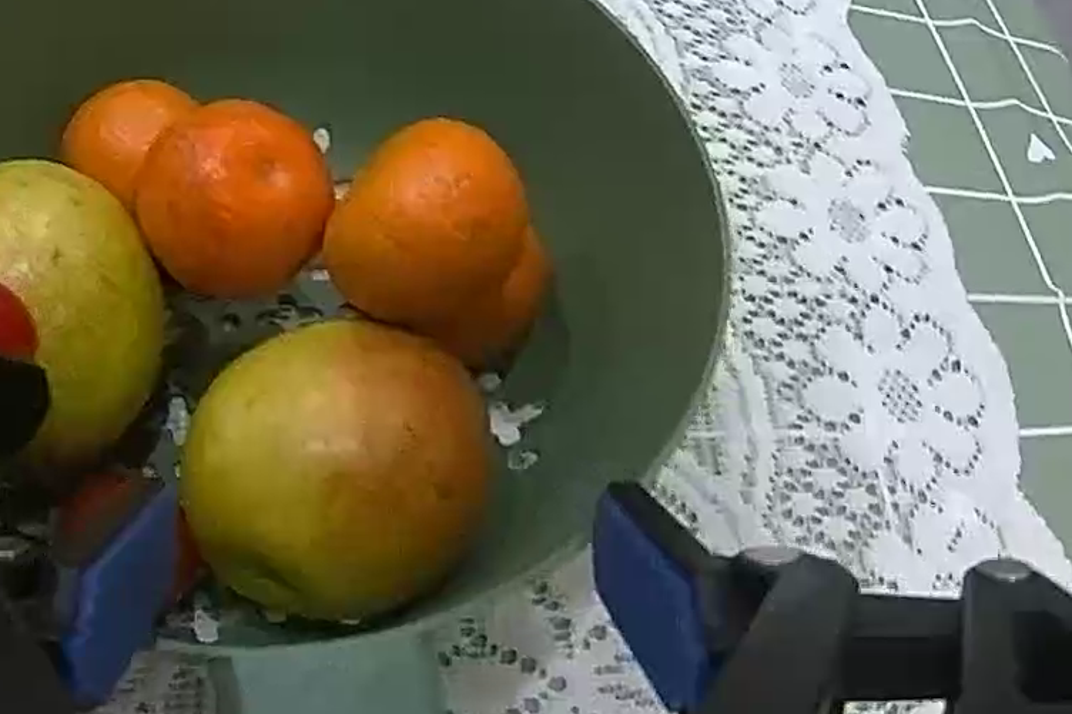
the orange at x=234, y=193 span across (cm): 4.2
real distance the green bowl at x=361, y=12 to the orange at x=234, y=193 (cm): 7.8
